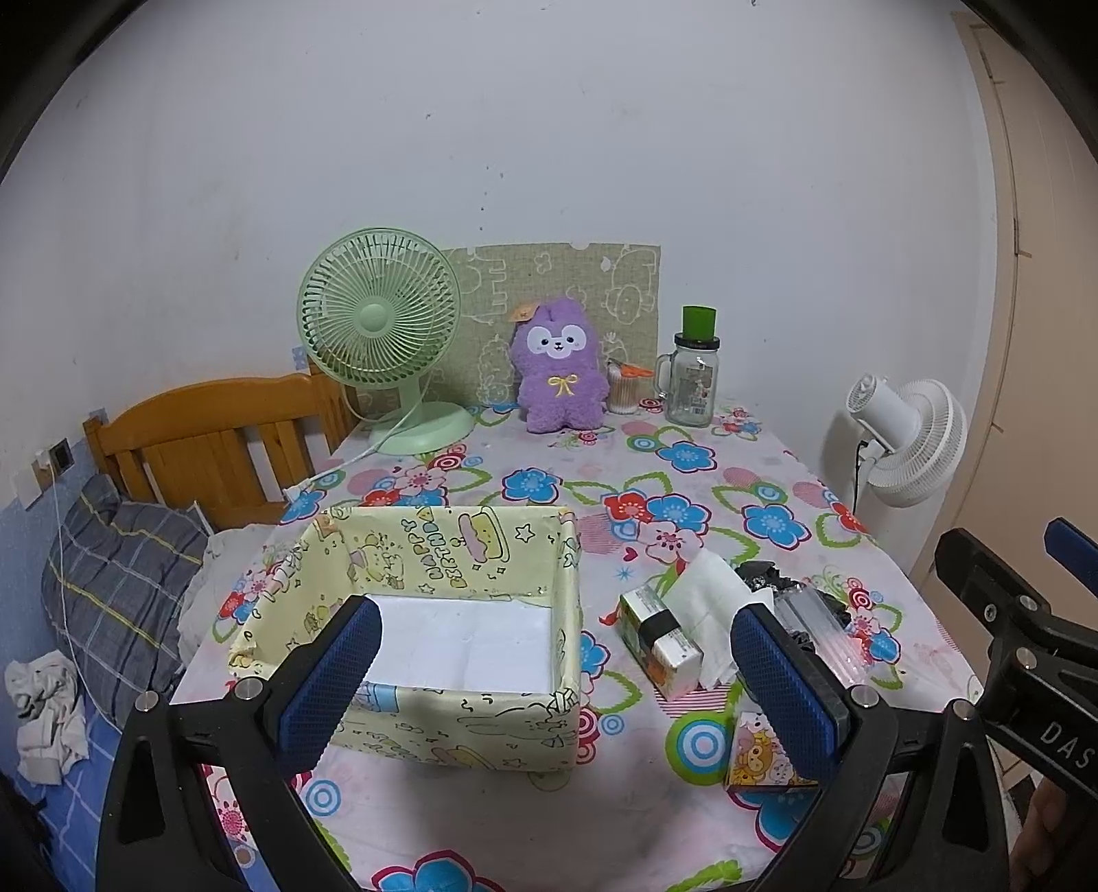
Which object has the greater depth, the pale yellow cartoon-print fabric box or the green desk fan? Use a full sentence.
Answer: Out of the pale yellow cartoon-print fabric box and the green desk fan, the one further from the camera is the green desk fan.
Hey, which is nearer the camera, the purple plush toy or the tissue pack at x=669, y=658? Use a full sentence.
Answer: Weighing the purple plush toy against the tissue pack at x=669, y=658 for camera distance, the nearer is the tissue pack.
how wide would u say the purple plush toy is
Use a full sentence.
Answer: To fit around the purple plush toy, the fingers should spread 12.3 centimetres.
